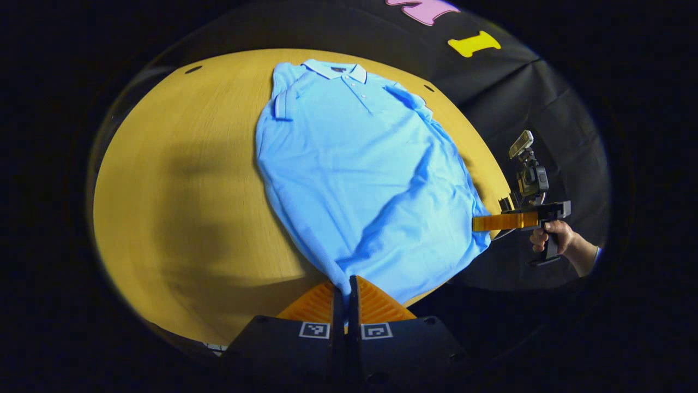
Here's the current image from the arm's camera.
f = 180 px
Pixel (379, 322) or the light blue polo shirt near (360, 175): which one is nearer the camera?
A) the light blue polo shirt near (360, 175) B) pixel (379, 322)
B
